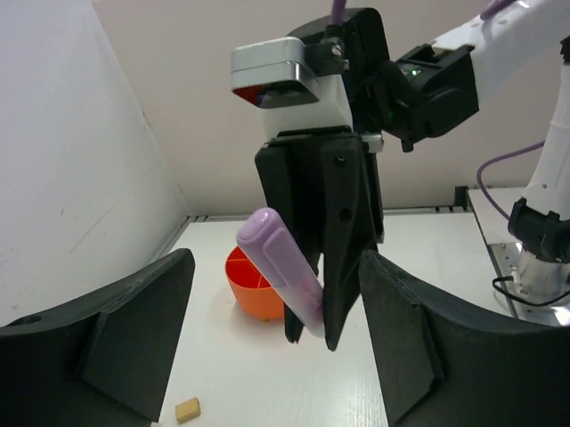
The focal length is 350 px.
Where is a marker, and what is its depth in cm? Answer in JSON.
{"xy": [283, 267], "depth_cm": 16.9}
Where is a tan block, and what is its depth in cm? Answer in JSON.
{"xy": [186, 410], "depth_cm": 49.3}
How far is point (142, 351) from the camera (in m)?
0.100
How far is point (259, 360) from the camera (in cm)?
55.0
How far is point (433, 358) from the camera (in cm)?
7.4
